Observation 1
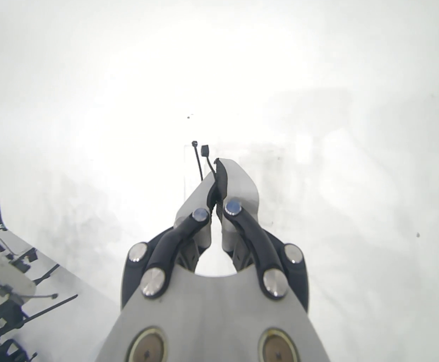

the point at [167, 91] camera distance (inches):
7.5
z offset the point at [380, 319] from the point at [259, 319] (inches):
3.8
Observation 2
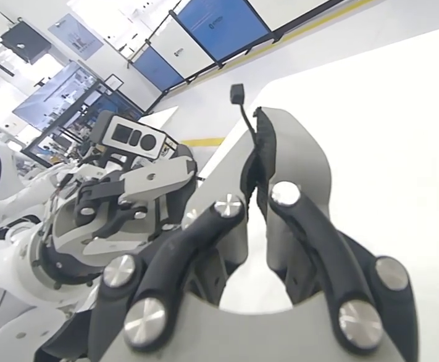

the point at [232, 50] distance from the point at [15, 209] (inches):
118.3
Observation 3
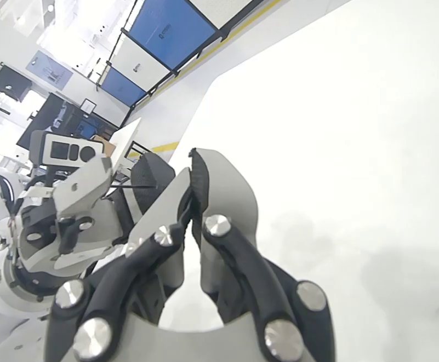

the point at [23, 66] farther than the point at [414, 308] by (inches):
161.6
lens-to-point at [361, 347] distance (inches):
7.5
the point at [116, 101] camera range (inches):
201.6
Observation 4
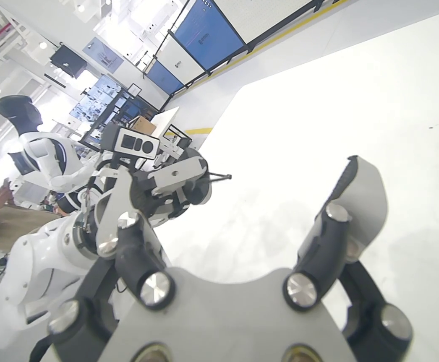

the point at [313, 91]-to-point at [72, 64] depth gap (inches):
159.4
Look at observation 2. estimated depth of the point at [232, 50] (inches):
138.0
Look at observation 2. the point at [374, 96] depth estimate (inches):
15.2
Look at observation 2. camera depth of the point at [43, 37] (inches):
190.4
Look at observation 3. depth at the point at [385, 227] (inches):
8.5
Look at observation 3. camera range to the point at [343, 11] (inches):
15.3
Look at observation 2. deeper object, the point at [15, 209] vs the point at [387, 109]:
point at [15, 209]
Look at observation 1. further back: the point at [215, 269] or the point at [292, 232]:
point at [215, 269]
